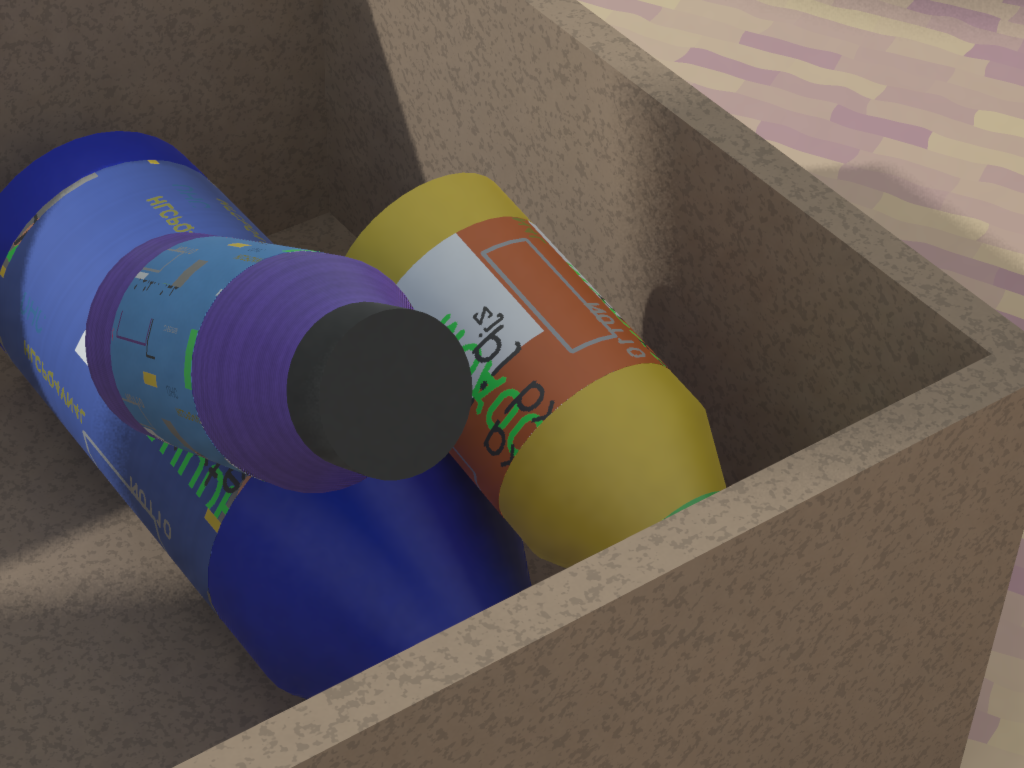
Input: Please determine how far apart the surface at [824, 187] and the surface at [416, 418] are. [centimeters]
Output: 11.4
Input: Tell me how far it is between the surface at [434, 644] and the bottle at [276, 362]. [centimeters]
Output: 6.3
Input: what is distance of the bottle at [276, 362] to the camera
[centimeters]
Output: 37.3
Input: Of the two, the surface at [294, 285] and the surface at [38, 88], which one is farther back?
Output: surface at [38, 88]
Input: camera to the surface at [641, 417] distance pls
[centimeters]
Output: 41.4
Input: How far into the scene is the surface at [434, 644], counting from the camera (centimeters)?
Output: 33.9
